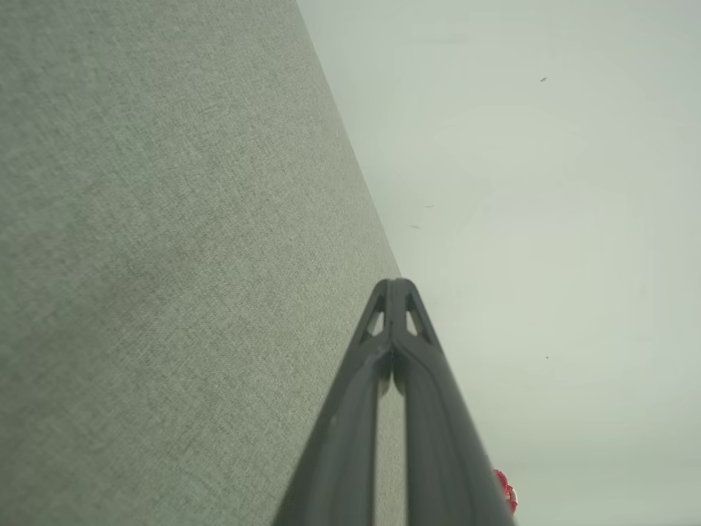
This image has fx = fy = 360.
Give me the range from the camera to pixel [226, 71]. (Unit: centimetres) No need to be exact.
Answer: 18
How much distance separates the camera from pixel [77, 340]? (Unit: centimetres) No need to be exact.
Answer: 11
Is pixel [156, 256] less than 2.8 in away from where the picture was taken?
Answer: No
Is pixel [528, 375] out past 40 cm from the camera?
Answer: Yes
